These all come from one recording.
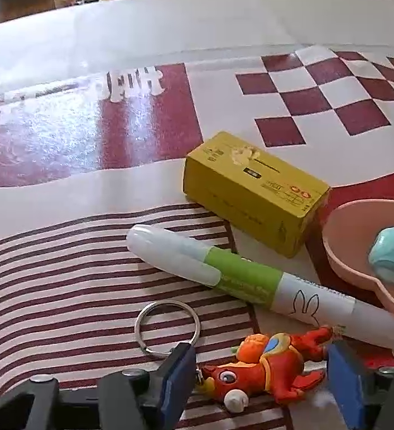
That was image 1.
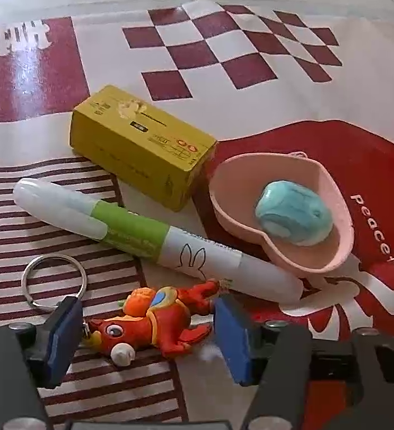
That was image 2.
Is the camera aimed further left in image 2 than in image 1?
no
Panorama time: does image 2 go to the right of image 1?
yes
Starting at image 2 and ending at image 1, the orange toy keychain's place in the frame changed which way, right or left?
right
